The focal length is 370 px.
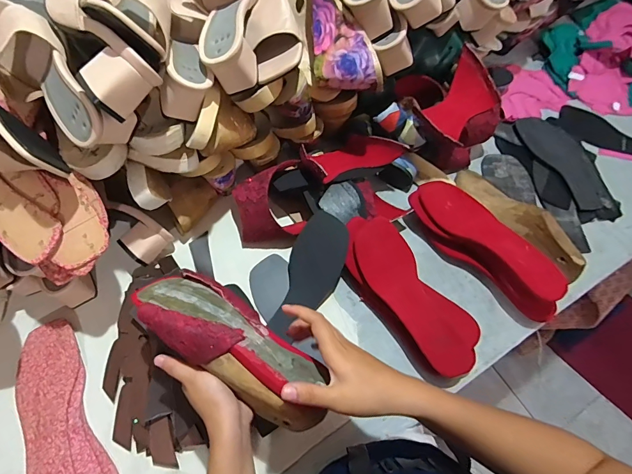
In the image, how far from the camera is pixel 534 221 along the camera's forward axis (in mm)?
589

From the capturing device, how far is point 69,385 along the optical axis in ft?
1.574

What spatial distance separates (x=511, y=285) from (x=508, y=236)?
75 mm

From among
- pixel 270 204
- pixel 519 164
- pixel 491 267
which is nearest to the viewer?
pixel 491 267

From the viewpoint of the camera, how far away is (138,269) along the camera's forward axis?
0.567m

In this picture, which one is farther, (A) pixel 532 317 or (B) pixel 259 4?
(A) pixel 532 317

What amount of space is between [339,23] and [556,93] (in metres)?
0.550

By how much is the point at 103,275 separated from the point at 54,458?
253mm

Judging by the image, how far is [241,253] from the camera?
59.7cm

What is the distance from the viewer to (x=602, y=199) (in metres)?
0.713

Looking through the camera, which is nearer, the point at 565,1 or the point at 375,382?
the point at 375,382

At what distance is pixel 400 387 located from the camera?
0.348 meters

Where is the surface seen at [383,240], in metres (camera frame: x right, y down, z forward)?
(0.097, 0.005, 0.559)

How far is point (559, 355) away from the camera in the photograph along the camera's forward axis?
1.363 meters

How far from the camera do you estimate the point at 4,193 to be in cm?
40.5

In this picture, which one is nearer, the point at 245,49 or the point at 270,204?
the point at 245,49

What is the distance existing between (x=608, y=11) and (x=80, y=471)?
138.5 centimetres

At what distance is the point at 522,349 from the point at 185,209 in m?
1.280

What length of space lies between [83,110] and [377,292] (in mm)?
441

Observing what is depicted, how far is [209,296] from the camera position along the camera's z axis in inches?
15.80

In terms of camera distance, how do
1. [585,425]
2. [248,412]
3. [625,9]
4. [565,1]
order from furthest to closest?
[585,425] → [625,9] → [565,1] → [248,412]

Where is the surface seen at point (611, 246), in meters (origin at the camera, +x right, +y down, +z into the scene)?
(0.504, 0.017, 0.684)

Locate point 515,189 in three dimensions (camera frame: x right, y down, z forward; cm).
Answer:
(36.2, -8.8, 71.1)
